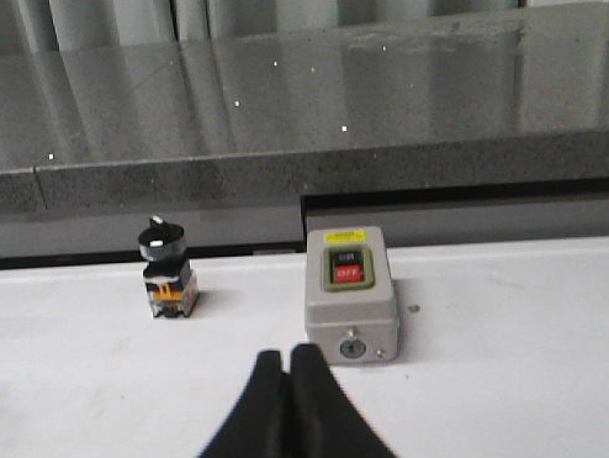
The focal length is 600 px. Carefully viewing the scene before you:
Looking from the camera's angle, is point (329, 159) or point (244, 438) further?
point (329, 159)

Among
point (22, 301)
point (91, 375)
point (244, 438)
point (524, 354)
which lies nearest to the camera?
point (244, 438)

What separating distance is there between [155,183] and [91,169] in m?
0.055

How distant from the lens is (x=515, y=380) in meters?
0.363

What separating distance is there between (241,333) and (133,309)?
0.101 m

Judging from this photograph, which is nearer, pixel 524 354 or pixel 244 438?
pixel 244 438

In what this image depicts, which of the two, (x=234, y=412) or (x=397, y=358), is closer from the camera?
(x=234, y=412)

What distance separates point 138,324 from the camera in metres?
0.459

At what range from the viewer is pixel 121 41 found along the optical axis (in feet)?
3.535

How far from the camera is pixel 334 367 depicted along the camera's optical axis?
393 mm

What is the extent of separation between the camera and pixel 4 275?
1.823ft

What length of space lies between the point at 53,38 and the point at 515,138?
0.924 meters

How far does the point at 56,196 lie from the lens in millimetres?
517

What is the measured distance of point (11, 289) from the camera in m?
0.530

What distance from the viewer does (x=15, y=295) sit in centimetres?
52.0

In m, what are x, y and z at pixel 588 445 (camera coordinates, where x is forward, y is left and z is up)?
(0.315, -0.145, -0.110)

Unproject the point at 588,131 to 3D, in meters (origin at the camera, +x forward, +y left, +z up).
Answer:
(0.455, -0.210, 0.072)

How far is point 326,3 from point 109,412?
0.872m

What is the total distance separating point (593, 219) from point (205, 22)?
2.566 ft

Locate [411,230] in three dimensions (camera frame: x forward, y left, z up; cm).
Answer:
(51.5, -9.1, -0.1)

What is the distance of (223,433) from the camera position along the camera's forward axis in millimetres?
82

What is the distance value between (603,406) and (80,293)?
1.300 feet

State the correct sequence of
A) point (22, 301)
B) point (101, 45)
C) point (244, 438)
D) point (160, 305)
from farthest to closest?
1. point (101, 45)
2. point (22, 301)
3. point (160, 305)
4. point (244, 438)
